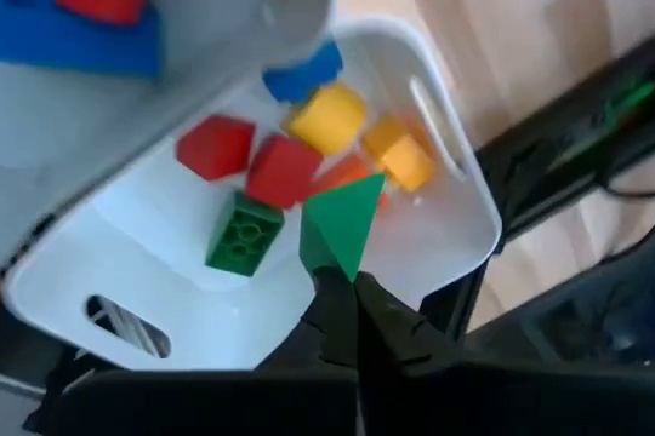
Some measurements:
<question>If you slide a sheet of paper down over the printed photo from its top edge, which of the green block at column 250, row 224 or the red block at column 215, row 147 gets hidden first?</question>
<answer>the red block</answer>
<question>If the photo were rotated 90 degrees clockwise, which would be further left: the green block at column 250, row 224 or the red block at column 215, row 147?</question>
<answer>the green block</answer>
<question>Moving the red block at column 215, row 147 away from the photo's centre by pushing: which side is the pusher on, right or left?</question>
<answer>right</answer>
